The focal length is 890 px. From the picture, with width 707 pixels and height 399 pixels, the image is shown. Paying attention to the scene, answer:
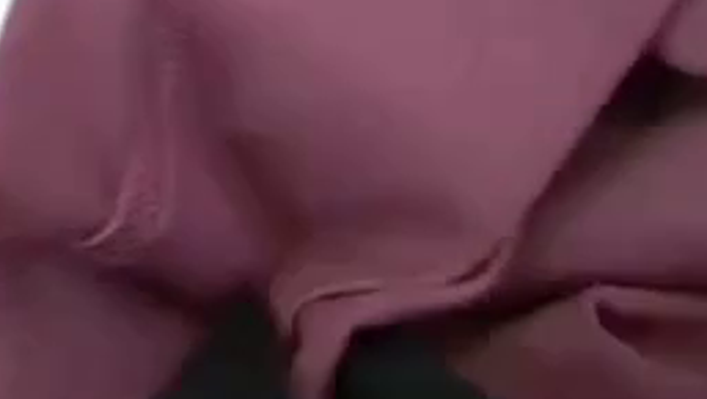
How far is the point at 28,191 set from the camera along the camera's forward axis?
0.301 feet

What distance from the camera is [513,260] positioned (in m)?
0.10

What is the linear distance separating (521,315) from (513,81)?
0.090ft

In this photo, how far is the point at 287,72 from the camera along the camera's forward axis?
93mm

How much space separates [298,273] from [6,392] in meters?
0.04

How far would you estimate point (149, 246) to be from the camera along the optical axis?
0.10 metres

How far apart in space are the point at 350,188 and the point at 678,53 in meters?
0.04

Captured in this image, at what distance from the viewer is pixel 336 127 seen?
95 millimetres

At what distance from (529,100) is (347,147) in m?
0.02

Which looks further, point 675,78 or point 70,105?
point 675,78

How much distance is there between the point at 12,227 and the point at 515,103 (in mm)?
56

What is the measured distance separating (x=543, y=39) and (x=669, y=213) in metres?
0.03

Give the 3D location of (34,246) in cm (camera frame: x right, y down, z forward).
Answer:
(-3.7, 0.6, 10.0)

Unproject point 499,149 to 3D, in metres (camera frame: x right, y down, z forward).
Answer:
(0.015, -0.005, 0.099)

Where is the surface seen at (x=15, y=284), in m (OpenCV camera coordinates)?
(-0.040, 0.010, 0.101)

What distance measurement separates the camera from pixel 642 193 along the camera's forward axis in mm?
111

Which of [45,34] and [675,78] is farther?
[675,78]

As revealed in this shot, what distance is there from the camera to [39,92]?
90 millimetres

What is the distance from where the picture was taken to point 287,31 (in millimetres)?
93

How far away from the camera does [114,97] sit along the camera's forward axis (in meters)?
0.09
